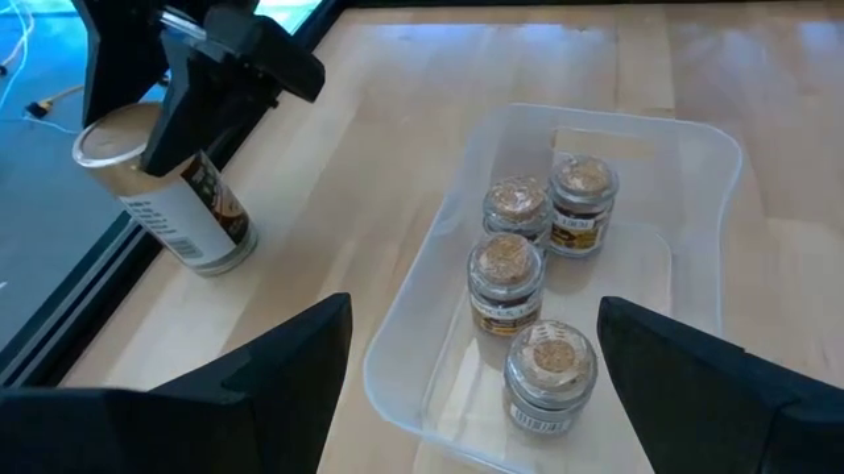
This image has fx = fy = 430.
The gap between the jaw tips and the squat jars @ (505,282) is about 10.7cm.
